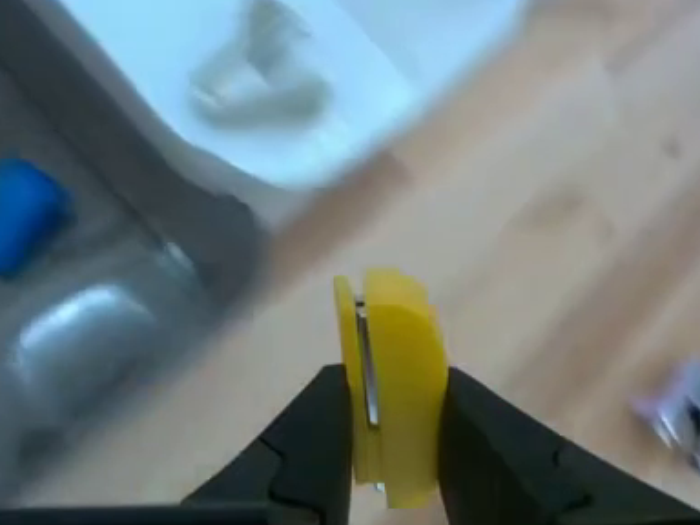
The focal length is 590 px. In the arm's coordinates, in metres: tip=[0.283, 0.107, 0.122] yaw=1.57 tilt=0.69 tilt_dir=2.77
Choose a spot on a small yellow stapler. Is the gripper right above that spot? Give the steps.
Small yellow stapler: pixel (389, 383)
Going straight down, the gripper lands at: (277, 430)
Offset right in the picture: about -0.007 m (as if seen from straight overhead; perspective puts the point's pixel right of the landing spot)
Offset up in the picture: about -0.001 m
Picture right, in the arm's axes = (cos(yaw), sin(yaw)) = (cos(1.57), sin(1.57)) = (0.001, 1.000)
Picture up, in the arm's axes = (-sin(yaw), cos(yaw)) = (-1.000, 0.001)
Move = offset right * picture right + offset up * picture up = -0.007 * (0.001, 1.000) + (-0.001) * (-1.000, 0.001) = (0.001, -0.007) m
New position = tip + move = (0.283, 0.107) + (0.001, -0.007) = (0.284, 0.100) m
Length of the move = sqrt(0.001^2 + (-0.007)^2) = 0.007 m
Lined up (within 0.02 m)? 0.007 < 0.02, so yes
